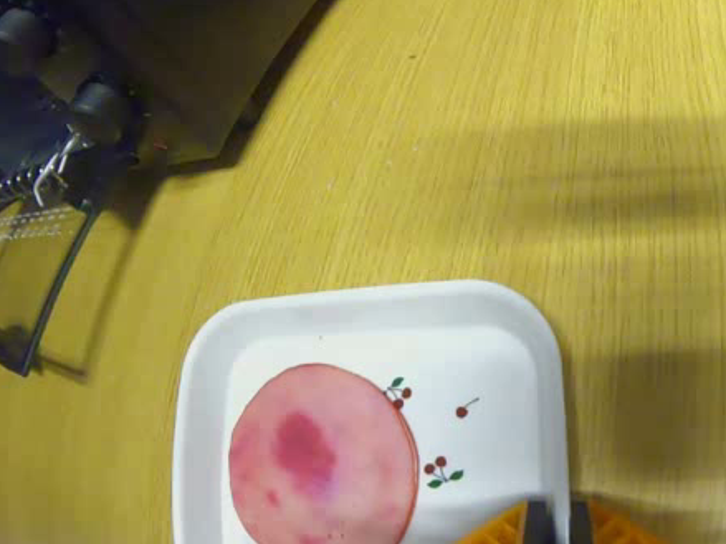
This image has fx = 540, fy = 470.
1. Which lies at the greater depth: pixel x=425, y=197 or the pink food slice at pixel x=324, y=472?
pixel x=425, y=197
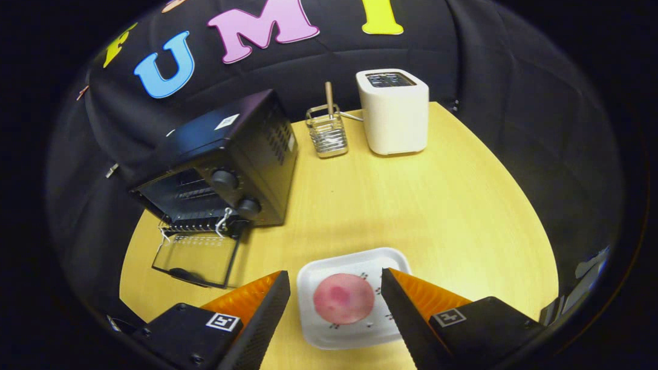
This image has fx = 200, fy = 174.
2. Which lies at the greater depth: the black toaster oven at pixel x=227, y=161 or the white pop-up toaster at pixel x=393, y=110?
the white pop-up toaster
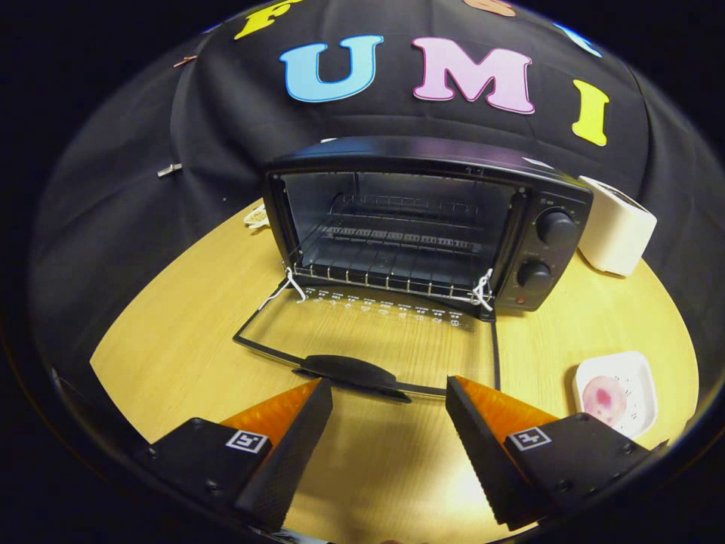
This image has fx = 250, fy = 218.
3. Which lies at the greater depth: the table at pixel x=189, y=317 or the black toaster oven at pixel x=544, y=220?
the table
